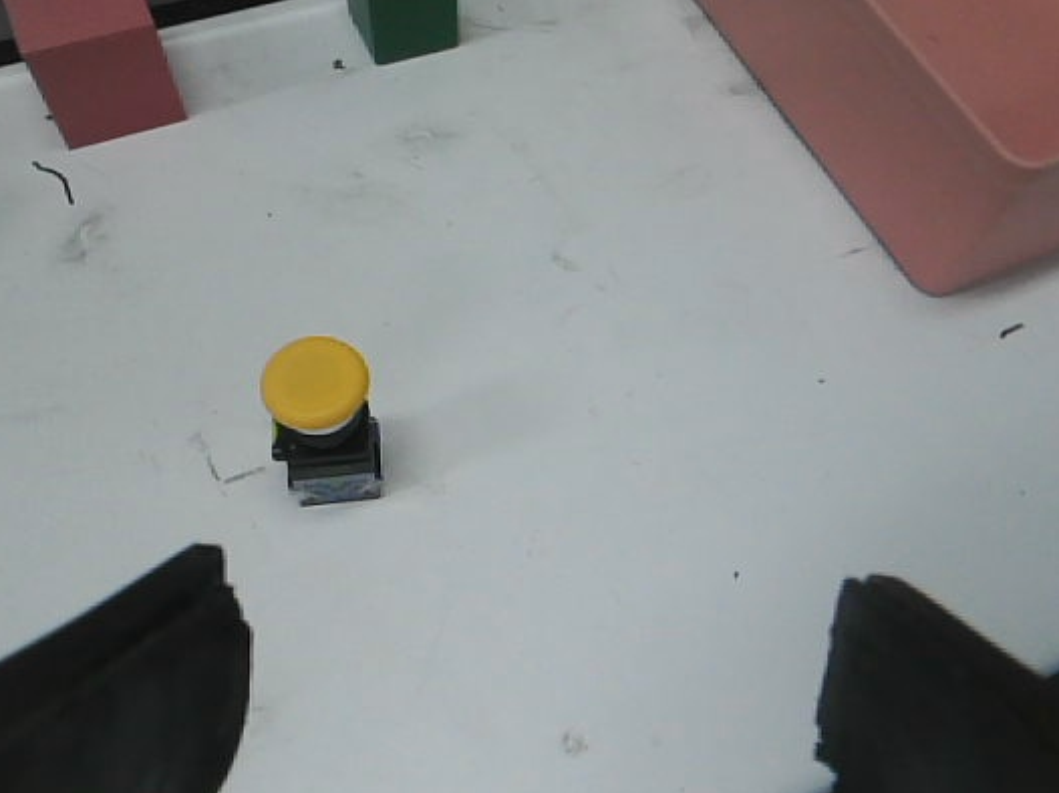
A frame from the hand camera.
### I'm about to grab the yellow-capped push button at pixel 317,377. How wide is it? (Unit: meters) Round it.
0.04 meters

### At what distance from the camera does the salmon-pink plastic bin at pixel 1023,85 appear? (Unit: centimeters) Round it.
56 centimeters

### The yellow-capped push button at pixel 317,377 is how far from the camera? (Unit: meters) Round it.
0.35 meters

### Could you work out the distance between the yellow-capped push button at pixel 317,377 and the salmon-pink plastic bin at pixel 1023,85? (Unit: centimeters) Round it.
44 centimeters

